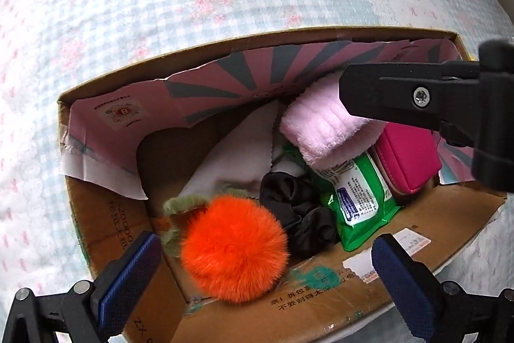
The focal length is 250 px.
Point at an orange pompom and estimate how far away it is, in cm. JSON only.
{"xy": [233, 250], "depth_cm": 14.2}
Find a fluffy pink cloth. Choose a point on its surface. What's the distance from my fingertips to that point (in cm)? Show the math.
Where the fingertips would meet: at (267, 228), depth ~ 13.1 cm
Fluffy pink cloth: at (321, 126), depth ~ 15.9 cm
Forward = object depth - fingertip depth = 15.9 - 13.1 = 2.8 cm
Right of the fingertips ~ 3.4 cm
Down from the fingertips ~ -5.9 cm
Straight-line distance = sqrt(forward**2 + right**2 + down**2) = sqrt(2.8**2 + 3.4**2 + (-5.9)**2) = 7.4 cm
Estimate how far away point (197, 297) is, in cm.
19.1
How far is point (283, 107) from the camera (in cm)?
21.3
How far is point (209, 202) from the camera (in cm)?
16.5
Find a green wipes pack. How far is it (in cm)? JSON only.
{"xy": [357, 195], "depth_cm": 19.3}
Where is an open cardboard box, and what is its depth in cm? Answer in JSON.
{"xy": [251, 337], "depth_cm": 12.2}
